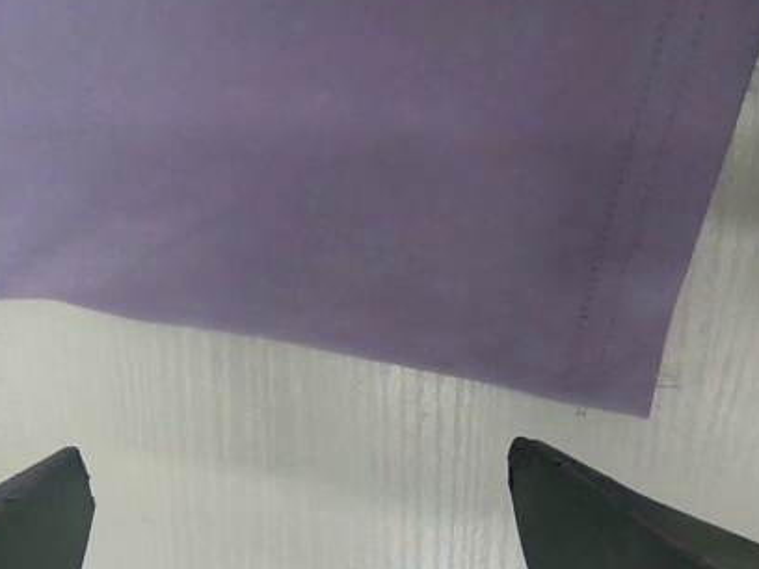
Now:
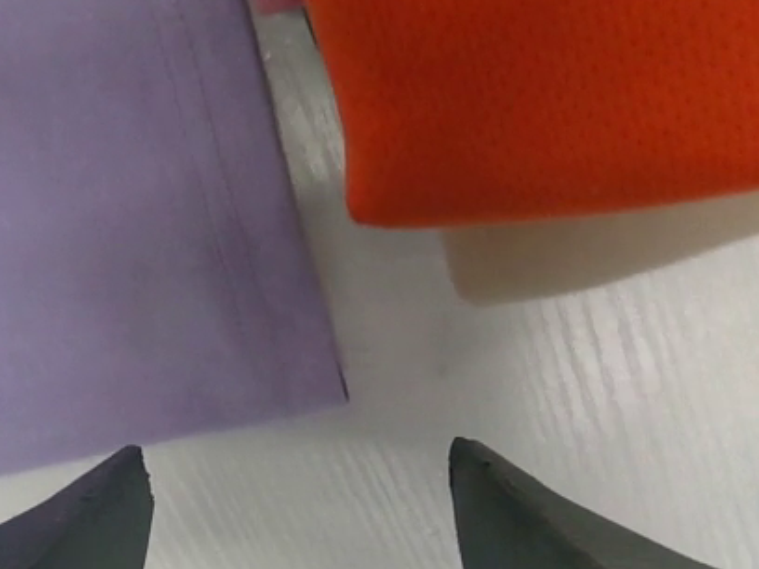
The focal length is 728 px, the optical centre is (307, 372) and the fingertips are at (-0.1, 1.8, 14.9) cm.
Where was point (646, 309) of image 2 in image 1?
out of view
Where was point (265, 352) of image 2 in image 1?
[596, 345]
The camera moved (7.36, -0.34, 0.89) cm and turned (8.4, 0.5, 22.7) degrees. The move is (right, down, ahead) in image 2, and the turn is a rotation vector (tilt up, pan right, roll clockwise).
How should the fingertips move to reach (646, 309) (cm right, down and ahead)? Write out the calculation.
Match in image 1: out of view, so can't triangulate
Estimated depth ≈ 15.2 cm
Right of the camera = (x - centre x) * depth / focal length = (646 - 307) * 15.2 / 728 = 7.1 cm
Down from the camera = (y - centre y) * depth / focal length = (309 - 372) * 15.2 / 728 = -1.3 cm
From the fingertips = (right, down, depth) - fingertips = (7.1, -1.3, 15.2) - (-0.1, 1.8, 14.9) = (7.2, -3.1, 0.3) cm
Between the fingers? no
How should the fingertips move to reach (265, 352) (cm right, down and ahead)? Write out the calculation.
Match in image 1: (596, 345)
Lens distortion: small
Corrected for the turn = (596, 345) rotated by (-8.4, -0.5, -22.7) degrees = (575, 342)
Disparity in x = 575 - 265 = 310 px
Pixels from centre = 575 - 307 = 268 px
Depth = (focal length * move right - pixels from centre * move ahead) / disparity = (728 * 7.36 - 268 * 0.89) / 310 = (5358.08 - 238.52) / 310 = 5119.56 / 310 = 16.5 cm
Right of the camera = (x - centre x) * depth / focal length = (265 - 307) * 16.5 / 728 = -1.0 cm
Down from the camera = (y - centre y) * depth / focal length = (352 - 372) * 16.5 / 728 = -0.5 cm
From the fingertips = (right, down, depth) - fingertips = (-1.0, -0.5, 16.5) - (-0.1, 1.8, 14.9) = (-0.9, -2.3, 1.6) cm
Between the fingers? no
